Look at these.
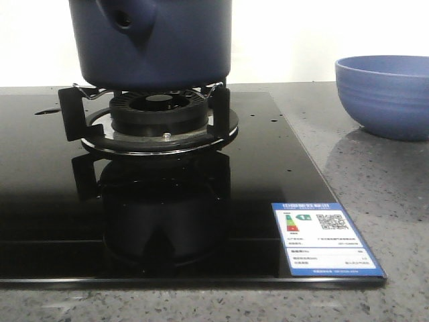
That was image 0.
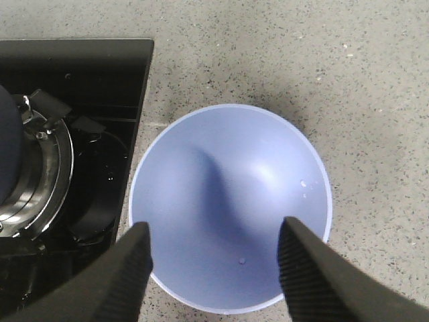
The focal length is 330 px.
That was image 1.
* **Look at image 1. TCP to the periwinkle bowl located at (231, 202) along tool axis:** 6 inches
